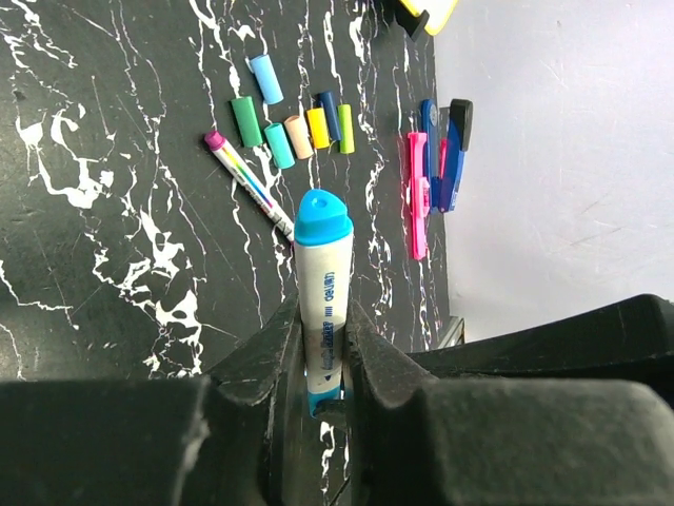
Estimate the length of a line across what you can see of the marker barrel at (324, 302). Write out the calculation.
Real size: about 1.3 cm
Edges: (300, 302), (348, 302)
Apparent size = 348 - 300 = 48 px
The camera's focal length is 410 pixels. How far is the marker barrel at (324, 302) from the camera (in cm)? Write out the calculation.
Distance = focal length * real size / apparent size = 410 * 1.3 / 48 = 11.1 cm
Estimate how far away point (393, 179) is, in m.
0.475
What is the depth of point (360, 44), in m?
0.398
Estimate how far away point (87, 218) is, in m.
0.186
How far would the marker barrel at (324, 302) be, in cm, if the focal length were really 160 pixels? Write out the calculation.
Distance = focal length * real size / apparent size = 160 * 1.3 / 48 = 4.3 cm
